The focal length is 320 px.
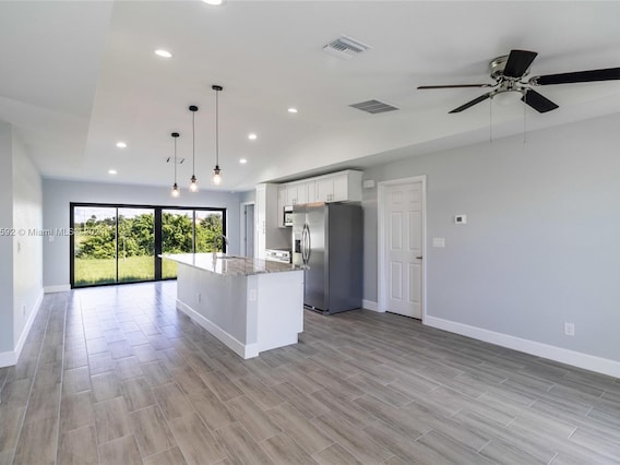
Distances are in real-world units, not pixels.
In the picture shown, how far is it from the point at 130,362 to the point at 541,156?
4.87 metres

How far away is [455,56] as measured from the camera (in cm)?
253

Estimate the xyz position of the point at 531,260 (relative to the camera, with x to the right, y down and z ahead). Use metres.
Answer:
(2.48, 0.31, 3.60)

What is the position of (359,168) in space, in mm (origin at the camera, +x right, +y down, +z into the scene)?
(854, -1095, 5543)

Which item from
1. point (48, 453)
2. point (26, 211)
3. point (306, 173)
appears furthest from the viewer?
point (306, 173)

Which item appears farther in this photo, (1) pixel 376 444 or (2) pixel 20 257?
(2) pixel 20 257

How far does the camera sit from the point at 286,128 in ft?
16.8

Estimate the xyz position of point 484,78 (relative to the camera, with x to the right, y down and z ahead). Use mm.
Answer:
(1547, -1371, 2856)

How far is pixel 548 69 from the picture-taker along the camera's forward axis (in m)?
2.65

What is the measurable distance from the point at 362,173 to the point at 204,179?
382 cm

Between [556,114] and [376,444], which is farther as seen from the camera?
[556,114]

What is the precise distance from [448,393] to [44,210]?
826cm

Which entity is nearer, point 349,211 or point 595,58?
point 595,58

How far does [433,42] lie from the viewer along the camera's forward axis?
2372 millimetres

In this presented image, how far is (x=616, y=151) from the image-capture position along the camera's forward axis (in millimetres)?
3032

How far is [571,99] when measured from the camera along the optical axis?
2822mm

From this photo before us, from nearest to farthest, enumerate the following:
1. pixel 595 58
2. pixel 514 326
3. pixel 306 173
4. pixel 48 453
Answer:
pixel 48 453 < pixel 595 58 < pixel 514 326 < pixel 306 173

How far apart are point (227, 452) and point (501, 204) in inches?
148

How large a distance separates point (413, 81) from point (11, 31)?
2.93 metres

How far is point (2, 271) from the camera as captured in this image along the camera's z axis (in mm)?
3380

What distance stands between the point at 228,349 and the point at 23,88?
9.80 ft

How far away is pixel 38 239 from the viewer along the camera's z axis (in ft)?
19.7

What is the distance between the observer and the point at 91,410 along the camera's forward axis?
2480 millimetres
